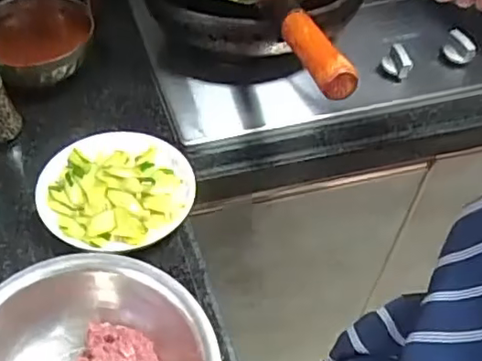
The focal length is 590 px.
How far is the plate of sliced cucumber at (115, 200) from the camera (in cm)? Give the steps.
Edges: (34, 192), (195, 192)
Real span ≈ 18.6 cm
Span in pixels = 195 - 34 = 161 px
Depth = focal length × real span / span in pixels = 590 × 18.6 / 161 = 68.2 cm
